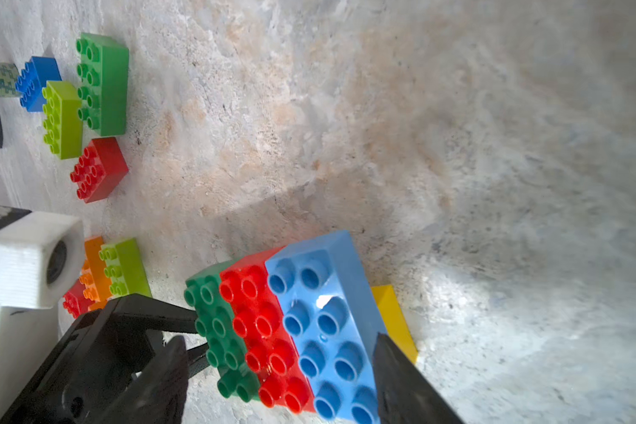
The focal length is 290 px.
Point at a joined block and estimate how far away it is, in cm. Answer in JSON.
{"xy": [63, 123], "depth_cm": 27.5}
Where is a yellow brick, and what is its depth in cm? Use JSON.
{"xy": [383, 291], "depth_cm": 12.5}
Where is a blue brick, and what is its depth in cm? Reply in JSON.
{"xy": [318, 283], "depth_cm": 10.4}
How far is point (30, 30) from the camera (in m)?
0.33
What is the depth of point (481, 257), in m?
0.11
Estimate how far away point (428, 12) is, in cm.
10.0
